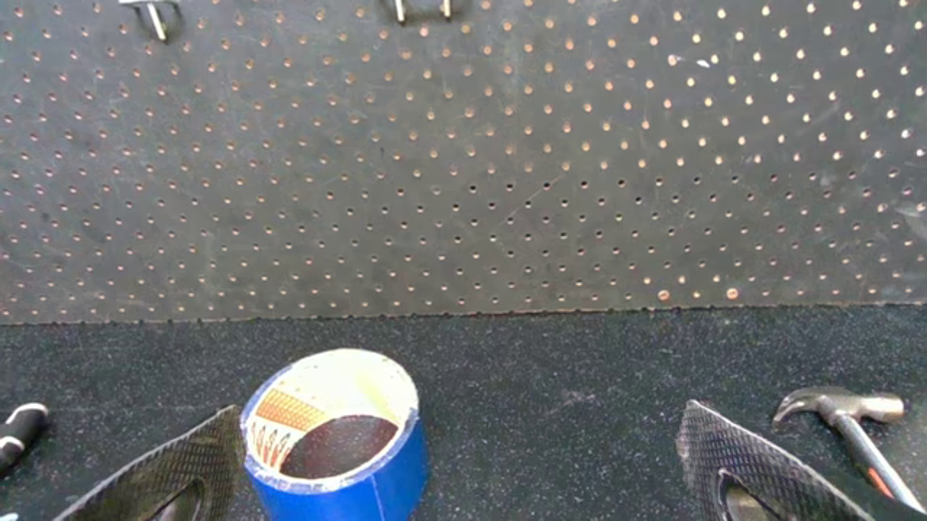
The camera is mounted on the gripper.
What three-part shift, in the hand's frame, reaches the blue tape roll? -> Move the gripper 4.1 cm left, 12.0 cm down and 6.6 cm forward.
teleop check: sideways distance from claw to the hammer near (842,405)? -> Should be 20.9 cm right.
How far does the arm still need to advance before the fingertips are even with the hammer near (842,405)? -> 12.4 cm ahead.
